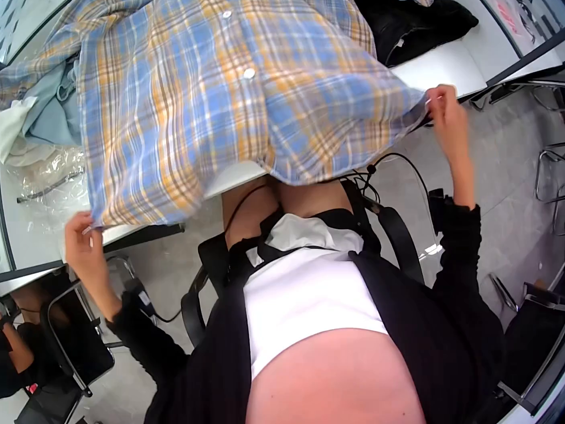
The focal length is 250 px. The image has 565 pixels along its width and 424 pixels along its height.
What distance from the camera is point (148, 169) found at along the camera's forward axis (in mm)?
273

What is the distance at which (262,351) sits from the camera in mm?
190

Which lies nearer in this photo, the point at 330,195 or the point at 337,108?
the point at 337,108

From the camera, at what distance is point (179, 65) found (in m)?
0.278

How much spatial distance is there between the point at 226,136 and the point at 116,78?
234mm

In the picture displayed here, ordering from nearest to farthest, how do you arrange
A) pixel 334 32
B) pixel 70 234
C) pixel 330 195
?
pixel 70 234, pixel 334 32, pixel 330 195

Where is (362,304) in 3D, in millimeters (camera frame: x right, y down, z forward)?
(74, 82, 203)

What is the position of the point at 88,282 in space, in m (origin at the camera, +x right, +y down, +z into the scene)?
(-0.263, 0.103, 0.254)

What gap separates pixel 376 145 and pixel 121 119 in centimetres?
39.6

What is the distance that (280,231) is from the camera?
0.459m

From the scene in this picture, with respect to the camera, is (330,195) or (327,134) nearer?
(327,134)

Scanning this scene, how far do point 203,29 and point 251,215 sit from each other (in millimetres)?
401

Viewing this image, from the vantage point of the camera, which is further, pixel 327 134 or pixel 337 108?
pixel 327 134

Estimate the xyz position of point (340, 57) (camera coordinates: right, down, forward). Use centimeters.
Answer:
(9.1, -21.5, 29.3)

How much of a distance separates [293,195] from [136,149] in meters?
0.366

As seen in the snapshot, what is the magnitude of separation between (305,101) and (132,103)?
246 mm

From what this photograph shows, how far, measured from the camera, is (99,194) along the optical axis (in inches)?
11.21

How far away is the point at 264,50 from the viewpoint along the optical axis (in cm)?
27.3

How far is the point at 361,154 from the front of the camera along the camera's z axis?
365 millimetres

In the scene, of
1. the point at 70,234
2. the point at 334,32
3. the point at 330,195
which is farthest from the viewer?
the point at 330,195

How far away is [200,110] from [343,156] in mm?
216

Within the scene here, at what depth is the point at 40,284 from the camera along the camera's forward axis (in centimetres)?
49.6

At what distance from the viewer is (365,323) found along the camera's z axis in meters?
0.185
